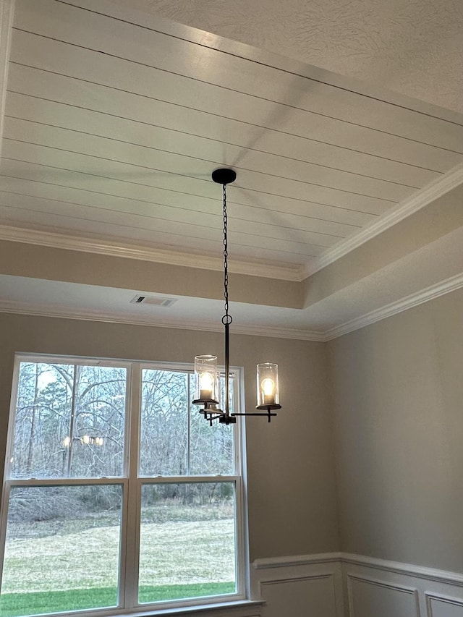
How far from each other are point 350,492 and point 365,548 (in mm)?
393

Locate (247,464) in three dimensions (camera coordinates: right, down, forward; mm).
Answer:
(118, 1128, 3961)

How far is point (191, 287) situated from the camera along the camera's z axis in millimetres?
3525

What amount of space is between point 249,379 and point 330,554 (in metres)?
1.39

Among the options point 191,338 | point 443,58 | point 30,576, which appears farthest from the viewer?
point 191,338

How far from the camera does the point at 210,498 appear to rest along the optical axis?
388 cm

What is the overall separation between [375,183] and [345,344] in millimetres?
1785

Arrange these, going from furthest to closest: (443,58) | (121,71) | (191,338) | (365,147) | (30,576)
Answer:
(191,338), (30,576), (365,147), (121,71), (443,58)

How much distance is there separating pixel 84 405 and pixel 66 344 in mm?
424

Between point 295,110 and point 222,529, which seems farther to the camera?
point 222,529

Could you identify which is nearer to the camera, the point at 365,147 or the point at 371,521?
the point at 365,147

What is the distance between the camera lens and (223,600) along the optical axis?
3.64m

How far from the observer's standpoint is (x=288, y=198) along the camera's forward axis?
286 centimetres

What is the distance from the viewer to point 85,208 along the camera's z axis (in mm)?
2914

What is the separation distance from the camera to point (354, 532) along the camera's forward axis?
12.9 feet

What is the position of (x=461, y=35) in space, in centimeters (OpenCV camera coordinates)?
(60, -72, 144)

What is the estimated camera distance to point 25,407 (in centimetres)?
354

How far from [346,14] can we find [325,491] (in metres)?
3.52

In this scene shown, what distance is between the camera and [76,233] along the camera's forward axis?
319 cm

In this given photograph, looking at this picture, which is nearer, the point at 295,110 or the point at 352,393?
the point at 295,110

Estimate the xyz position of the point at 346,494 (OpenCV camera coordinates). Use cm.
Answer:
(85, 138, 407)

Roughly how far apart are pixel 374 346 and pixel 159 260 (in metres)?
1.66

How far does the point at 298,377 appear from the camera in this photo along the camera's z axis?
430 cm
